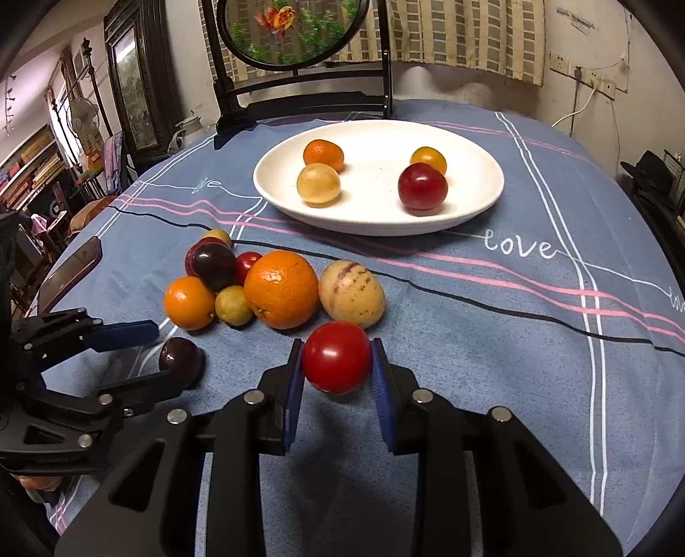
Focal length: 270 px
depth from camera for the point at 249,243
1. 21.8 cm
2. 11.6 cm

1.

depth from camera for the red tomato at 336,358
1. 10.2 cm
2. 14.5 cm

1.

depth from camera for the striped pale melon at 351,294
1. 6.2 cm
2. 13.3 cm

2.

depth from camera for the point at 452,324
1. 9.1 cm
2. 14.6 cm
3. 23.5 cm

2.

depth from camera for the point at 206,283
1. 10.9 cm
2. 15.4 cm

2.

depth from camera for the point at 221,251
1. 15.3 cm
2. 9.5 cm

1.

